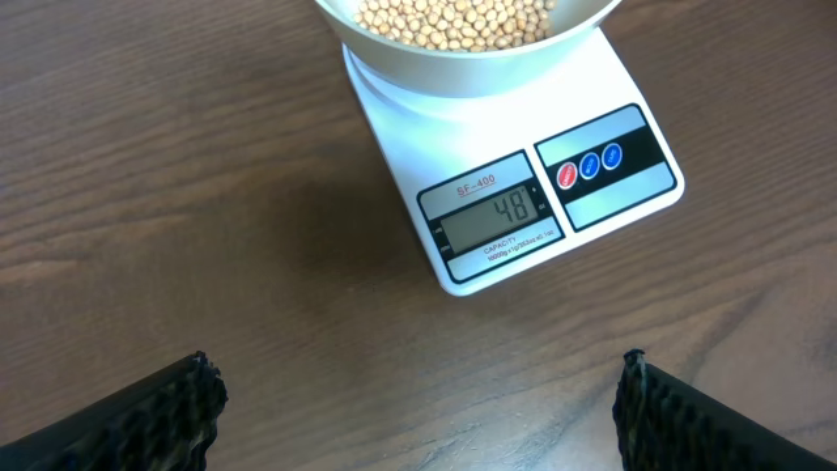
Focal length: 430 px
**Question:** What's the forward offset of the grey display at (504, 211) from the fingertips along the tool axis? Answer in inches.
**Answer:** About 5.8 in, forward only.

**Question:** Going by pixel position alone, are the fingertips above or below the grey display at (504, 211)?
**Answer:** The fingertips appear below the grey display at (504, 211) in the image.

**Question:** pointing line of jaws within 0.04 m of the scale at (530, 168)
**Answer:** no

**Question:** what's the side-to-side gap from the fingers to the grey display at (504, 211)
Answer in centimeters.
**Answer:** Something like 4.6 cm to the right.

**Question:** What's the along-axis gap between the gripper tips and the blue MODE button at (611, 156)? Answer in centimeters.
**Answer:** 16.5 cm in the pointing direction.

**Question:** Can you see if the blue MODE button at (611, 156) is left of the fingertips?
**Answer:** no

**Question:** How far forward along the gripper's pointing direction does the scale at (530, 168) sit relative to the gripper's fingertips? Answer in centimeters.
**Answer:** 16.0 cm from the fingertips.

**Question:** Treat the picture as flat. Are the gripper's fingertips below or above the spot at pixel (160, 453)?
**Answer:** In the picture, the gripper's fingertips are above the spot at pixel (160, 453).

